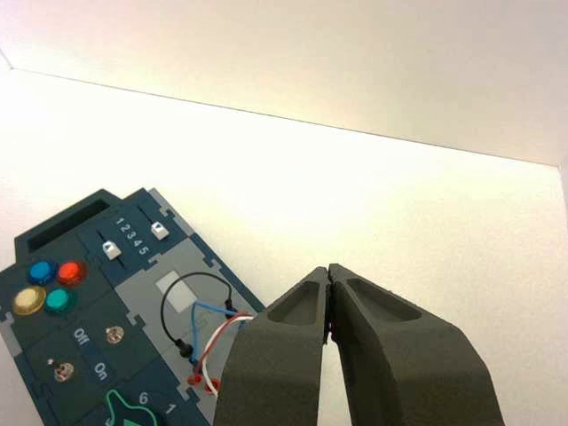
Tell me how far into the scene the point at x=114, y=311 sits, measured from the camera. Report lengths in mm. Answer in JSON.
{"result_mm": 413}
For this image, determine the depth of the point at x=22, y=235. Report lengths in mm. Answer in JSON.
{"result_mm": 476}
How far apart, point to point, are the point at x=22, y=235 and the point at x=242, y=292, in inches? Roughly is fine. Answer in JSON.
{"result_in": 11}
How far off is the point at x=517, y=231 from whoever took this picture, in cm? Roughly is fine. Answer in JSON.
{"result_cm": 54}
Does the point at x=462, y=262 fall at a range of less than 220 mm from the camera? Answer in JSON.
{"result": false}
